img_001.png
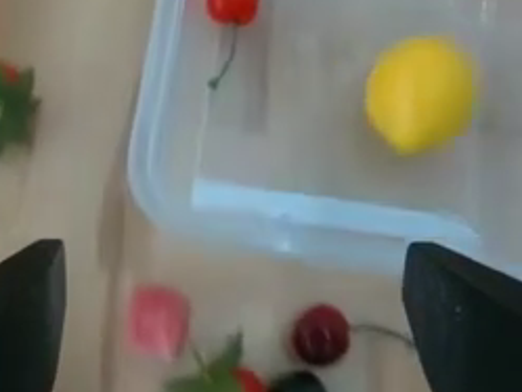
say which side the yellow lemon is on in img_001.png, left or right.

right

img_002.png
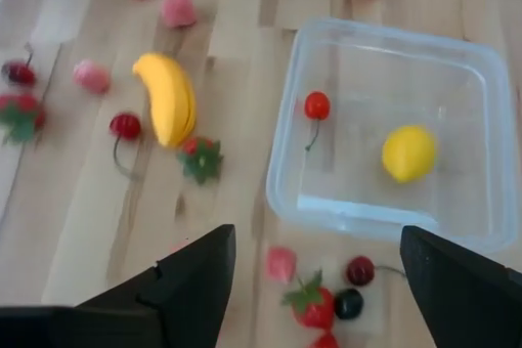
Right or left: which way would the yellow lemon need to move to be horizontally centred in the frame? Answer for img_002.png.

left

